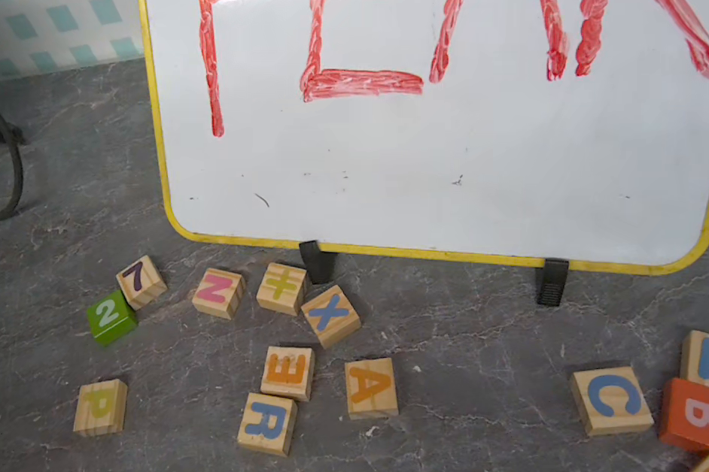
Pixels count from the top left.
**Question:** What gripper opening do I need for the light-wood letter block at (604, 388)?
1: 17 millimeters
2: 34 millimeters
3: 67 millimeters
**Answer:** 2

